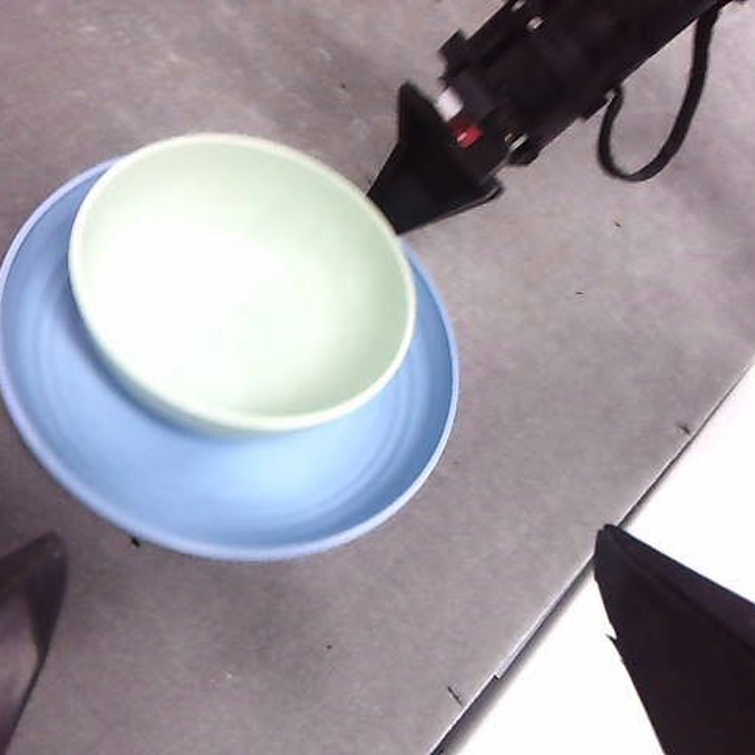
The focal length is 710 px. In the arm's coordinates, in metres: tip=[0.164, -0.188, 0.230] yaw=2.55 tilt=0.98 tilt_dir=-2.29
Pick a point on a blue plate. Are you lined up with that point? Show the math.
Blue plate: pixel (296, 494)
Going straight down, the gripper lands at: (240, 741)
Offset right in the picture ≈ 0.014 m
Offset up in the picture ≈ 0.092 m
Picture right, in the arm's axes = (cos(yaw), sin(yaw)) = (cos(2.55), sin(2.55)) = (-0.830, 0.558)
Picture up, in the arm's axes = (-sin(yaw), cos(yaw)) = (-0.558, -0.830)
Move = offset right · picture right + offset up · picture up = 0.014 · (-0.830, 0.558) + 0.092 · (-0.558, -0.830) = (-0.063, -0.069) m
New position = tip + move = (0.164, -0.188) + (-0.063, -0.069) = (0.101, -0.257) m
Distance to move = √((-0.063)² + (-0.069)²) = 0.093 m
Lined up (within 0.02 m)? 0.093 ≥ 0.02, so no
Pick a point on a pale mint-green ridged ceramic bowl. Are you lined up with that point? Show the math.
Pale mint-green ridged ceramic bowl: pixel (244, 283)
Going straight down, the gripper lands at: (240, 741)
Offset right in the picture ≈ -0.017 m
Offset up in the picture ≈ 0.189 m
Picture right, in the arm's axes = (cos(yaw), sin(yaw)) = (cos(2.55), sin(2.55)) = (-0.830, 0.558)
Picture up, in the arm's axes = (-sin(yaw), cos(yaw)) = (-0.558, -0.830)
Move = offset right · picture right + offset up · picture up = -0.017 · (-0.830, 0.558) + 0.189 · (-0.558, -0.830) = (-0.091, -0.166) m
New position = tip + move = (0.164, -0.188) + (-0.091, -0.166) = (0.073, -0.354) m
Distance to move = √((-0.091)² + (-0.166)²) = 0.189 m
Lined up (within 0.02 m)? 0.189 ≥ 0.02, so no
